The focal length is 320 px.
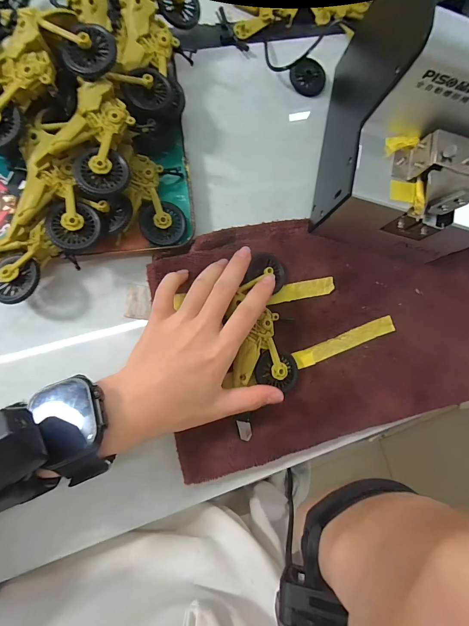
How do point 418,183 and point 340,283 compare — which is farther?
point 340,283

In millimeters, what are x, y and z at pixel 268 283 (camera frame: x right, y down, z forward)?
(27, -23, 255)

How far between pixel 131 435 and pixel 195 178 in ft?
0.734

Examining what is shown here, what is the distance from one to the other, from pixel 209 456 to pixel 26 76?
12.03 inches

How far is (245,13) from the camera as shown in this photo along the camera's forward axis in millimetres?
316

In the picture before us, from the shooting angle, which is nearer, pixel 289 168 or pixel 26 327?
pixel 26 327

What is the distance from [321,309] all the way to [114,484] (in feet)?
0.744

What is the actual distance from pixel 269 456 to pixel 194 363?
113 millimetres

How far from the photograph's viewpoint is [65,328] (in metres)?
0.266

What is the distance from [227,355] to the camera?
0.234m

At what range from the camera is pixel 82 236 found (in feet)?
0.837

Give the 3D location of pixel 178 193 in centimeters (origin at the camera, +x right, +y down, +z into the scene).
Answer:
(-5.0, -10.8, 28.6)

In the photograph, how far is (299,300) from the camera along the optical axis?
0.955 feet

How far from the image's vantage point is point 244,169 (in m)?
0.304

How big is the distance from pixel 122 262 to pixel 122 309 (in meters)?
0.041

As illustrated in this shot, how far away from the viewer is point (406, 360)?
0.987 ft

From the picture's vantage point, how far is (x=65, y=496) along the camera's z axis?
0.248 metres

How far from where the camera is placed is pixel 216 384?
231 mm

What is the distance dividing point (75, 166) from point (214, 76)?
0.174m

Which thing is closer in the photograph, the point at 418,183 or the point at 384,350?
the point at 418,183

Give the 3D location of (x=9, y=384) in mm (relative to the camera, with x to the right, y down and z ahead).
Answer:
(-178, 57, 252)
